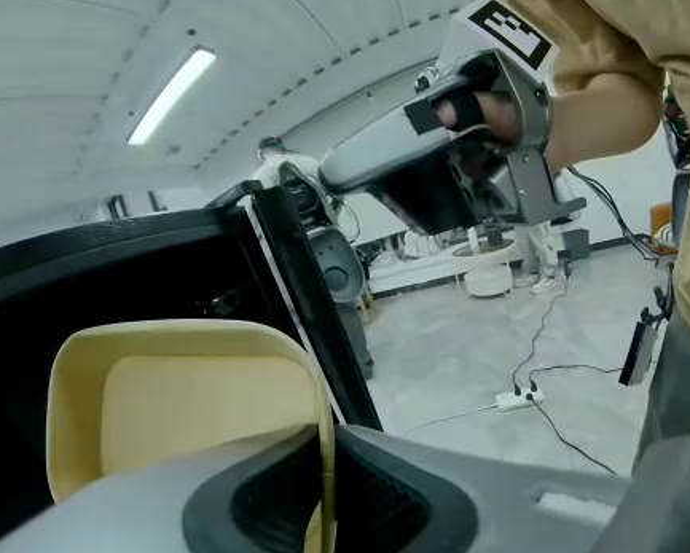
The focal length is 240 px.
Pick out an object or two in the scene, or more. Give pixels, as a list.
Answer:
- container (198,411)

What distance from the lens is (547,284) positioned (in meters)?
1.77

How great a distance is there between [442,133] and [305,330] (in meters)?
0.24

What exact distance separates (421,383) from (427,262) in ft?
5.78

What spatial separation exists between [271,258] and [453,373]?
4.529 ft

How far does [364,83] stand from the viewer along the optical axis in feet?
8.07

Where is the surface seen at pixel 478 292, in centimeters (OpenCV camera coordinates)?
(119.6, 12.4, 203.1)

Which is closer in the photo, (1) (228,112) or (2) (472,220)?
(2) (472,220)

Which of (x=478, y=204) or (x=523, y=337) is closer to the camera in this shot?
(x=478, y=204)

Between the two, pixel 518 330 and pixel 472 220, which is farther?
pixel 518 330

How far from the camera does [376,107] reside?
264.3cm

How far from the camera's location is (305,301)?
285mm

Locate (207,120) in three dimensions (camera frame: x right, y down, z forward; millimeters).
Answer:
(-1597, -1938, 2415)

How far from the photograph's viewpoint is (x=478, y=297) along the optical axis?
2104mm

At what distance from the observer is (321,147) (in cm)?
296.5

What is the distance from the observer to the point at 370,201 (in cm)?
303.1

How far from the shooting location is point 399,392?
4.303ft

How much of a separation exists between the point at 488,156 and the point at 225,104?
3236 mm
